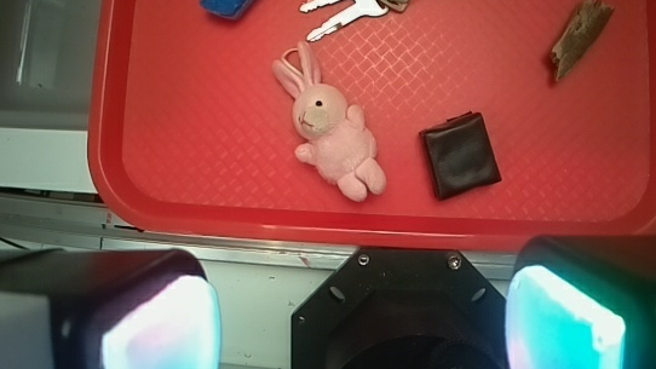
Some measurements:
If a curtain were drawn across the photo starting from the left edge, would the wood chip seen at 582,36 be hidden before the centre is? No
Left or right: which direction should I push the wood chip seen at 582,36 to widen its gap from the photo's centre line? Right
